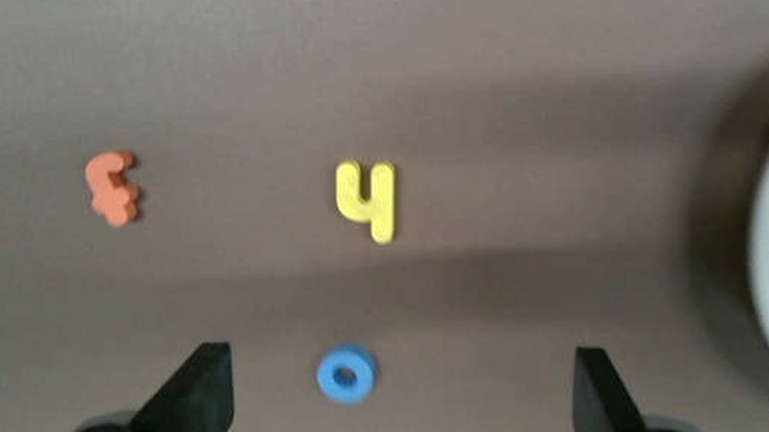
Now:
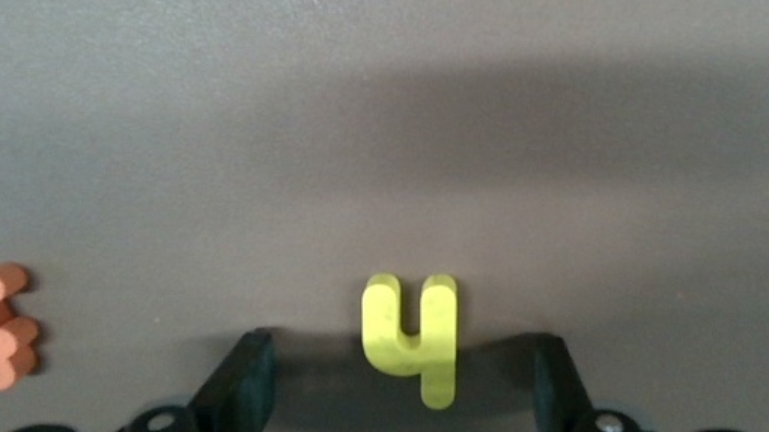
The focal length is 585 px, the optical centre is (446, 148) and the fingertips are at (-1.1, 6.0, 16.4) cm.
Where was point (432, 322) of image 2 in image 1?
[378, 188]
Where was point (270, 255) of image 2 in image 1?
[281, 147]
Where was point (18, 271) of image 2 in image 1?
[129, 155]
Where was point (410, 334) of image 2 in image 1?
[365, 196]
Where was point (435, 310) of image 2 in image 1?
[380, 181]
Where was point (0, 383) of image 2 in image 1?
[118, 222]
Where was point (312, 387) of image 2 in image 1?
[306, 229]
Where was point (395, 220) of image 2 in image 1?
[357, 127]
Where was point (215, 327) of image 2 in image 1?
[247, 193]
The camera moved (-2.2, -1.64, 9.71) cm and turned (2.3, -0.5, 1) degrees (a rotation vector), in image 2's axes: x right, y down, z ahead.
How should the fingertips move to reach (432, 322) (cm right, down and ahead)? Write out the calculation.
Match in image 1: (378, 188)
Lens distortion: small
Without the rotation = (378, 188) rotated by (-2.3, 0.5, -1) degrees = (384, 213)
Shift in y = 213 − 322 = -109 px
Pixels from centre = 213 − 148 = 65 px
Depth = (focal length × move down − pixels from centre × move ahead) ÷ shift = (585 × (-1.64) − 65 × 9.71) ÷ (-109) = (-959.4 − 631.15) ÷ (-109) = -1590.55 ÷ (-109) = 14.6 cm
Right of the camera = (x − centre x) × depth ÷ focal length = (432 − 446) × 14.6 ÷ 585 = -0.3 cm
Down from the camera = (y − centre y) × depth ÷ focal length = (322 − 148) × 14.6 ÷ 585 = 4.3 cm
Offset = (right, down, depth) − fingertips = (-0.3, 4.3, 14.6) − (-1.1, 6.0, 16.4) = (0.8, -1.7, -1.8) cm
Between the fingers? maybe
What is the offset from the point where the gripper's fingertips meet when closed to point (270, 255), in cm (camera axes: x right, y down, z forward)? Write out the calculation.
Match in image 1: (281, 147)
Lens distortion: small
Without the rotation = (281, 147) rotated by (-2.3, 0.5, -1) degrees = (287, 173)
Shift in y = 173 − 255 = -82 px
Pixels from centre = 173 − 148 = 25 px
Depth = (focal length × move down − pixels from centre × move ahead) ÷ shift = (585 × (-1.64) − 25 × 9.71) ÷ (-82) = (-959.4 − 242.75) ÷ (-82) = -1202.15 ÷ (-82) = 14.7 cm
Right of the camera = (x − centre x) × depth ÷ focal length = (270 − 446) × 14.7 ÷ 585 = -4.4 cm
Down from the camera = (y − centre y) × depth ÷ focal length = (255 − 148) × 14.7 ÷ 585 = 2.7 cm
Offset = (right, down, depth) − fingertips = (-4.4, 2.7, 14.7) − (-1.1, 6.0, 16.4) = (-3.3, -3.3, -1.7) cm
Between the fingers? no
